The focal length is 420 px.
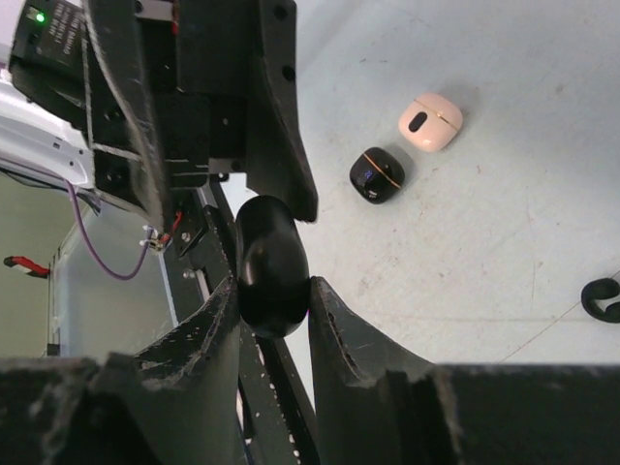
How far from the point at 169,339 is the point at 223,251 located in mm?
456

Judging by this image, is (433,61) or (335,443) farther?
(433,61)

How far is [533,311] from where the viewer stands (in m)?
0.290

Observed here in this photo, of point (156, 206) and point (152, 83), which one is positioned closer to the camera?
point (156, 206)

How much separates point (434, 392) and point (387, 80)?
1.441ft

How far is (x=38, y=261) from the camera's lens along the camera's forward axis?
3.472ft

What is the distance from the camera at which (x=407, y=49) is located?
429 millimetres

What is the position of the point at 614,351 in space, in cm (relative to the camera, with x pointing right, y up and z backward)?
(17.8, -7.0, -25.6)

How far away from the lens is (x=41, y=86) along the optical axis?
246mm

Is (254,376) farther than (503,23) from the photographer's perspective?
Yes

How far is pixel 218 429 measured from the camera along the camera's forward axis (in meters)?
0.079

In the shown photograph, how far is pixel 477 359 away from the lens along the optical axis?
304 mm

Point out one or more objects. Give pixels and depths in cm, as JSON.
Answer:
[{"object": "black pebble-shaped charging case", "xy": [270, 262], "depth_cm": 13.2}, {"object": "pale pink case", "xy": [431, 121], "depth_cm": 35.7}]

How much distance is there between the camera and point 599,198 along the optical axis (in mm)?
284

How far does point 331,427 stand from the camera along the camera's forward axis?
0.252ft

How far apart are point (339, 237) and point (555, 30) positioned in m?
0.242

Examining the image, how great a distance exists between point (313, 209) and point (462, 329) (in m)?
0.195

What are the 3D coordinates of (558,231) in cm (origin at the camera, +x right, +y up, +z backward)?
(16.7, 0.1, -29.4)
